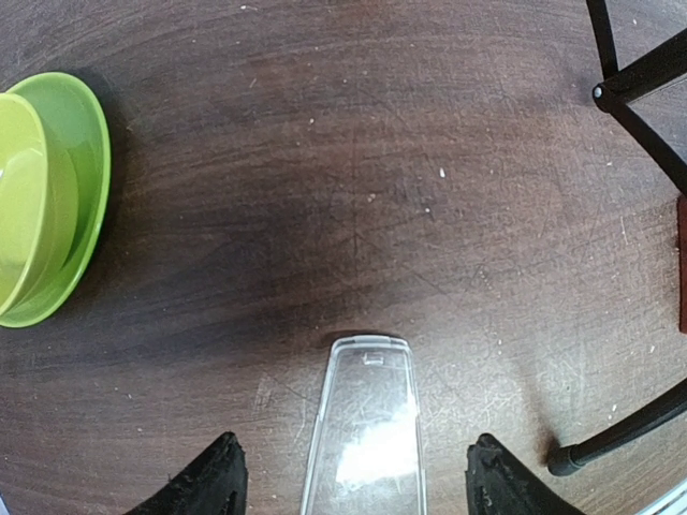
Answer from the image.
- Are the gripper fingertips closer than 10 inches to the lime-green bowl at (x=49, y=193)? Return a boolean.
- True
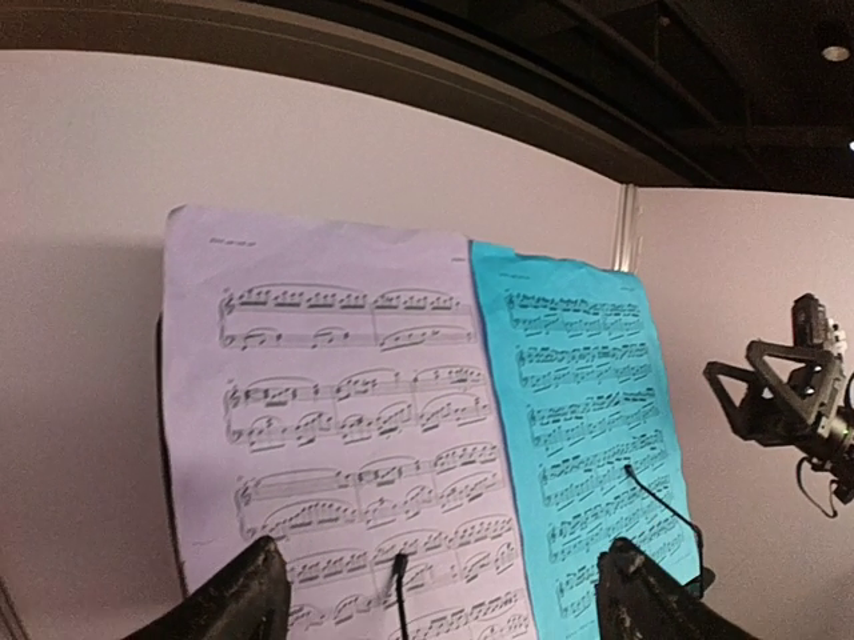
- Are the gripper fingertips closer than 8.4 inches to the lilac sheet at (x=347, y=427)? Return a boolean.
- True
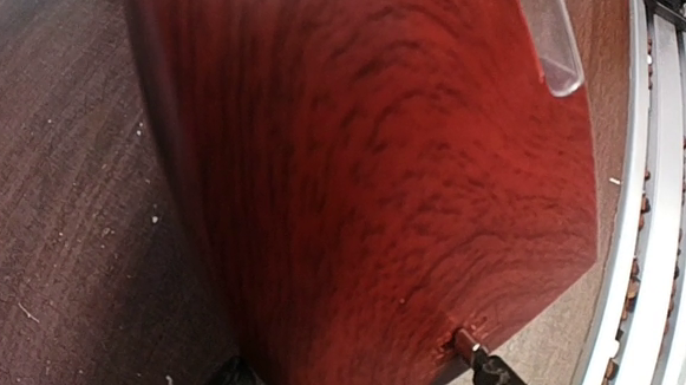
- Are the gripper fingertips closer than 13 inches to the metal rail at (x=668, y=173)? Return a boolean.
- True
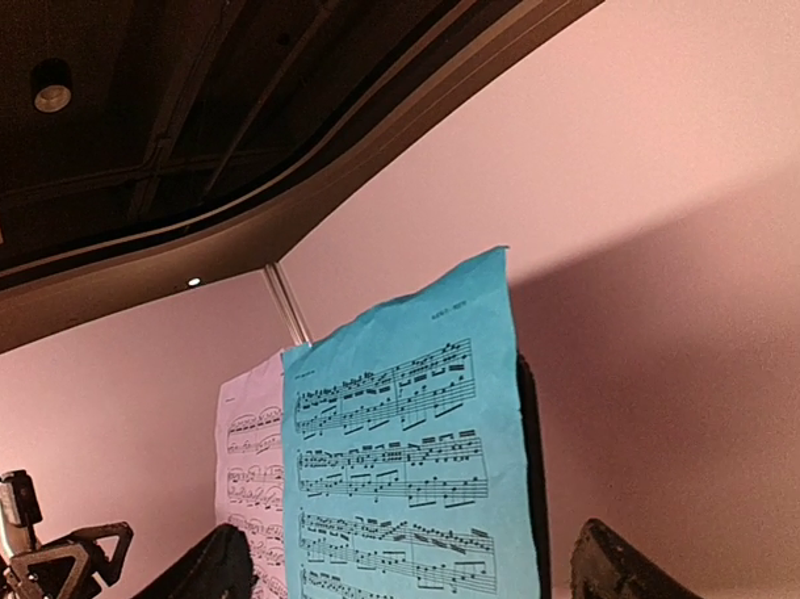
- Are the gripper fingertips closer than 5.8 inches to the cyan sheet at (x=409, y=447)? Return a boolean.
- True
